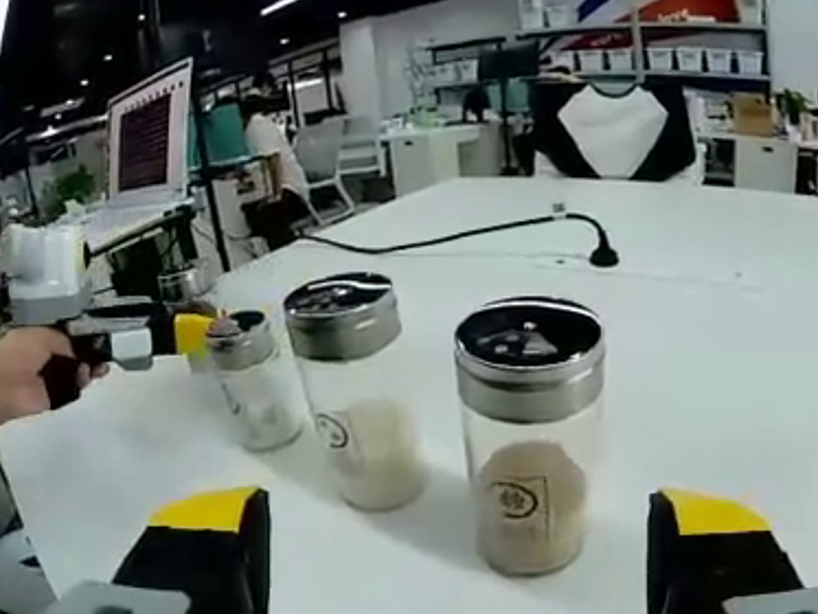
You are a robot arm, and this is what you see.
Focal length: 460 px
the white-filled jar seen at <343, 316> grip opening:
1.9 inches
